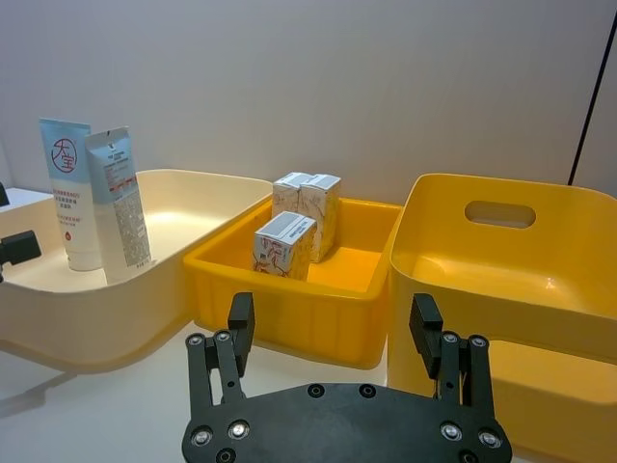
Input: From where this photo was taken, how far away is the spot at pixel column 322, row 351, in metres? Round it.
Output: 0.33 m.
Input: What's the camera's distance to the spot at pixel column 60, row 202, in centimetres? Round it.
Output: 43 cm.
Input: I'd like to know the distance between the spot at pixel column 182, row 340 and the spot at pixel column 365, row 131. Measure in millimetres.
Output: 331 mm.
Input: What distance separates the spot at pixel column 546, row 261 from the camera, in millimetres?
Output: 456 mm.
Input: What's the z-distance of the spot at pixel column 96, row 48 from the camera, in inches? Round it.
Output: 23 in.
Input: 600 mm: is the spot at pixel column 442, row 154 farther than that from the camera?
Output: No.
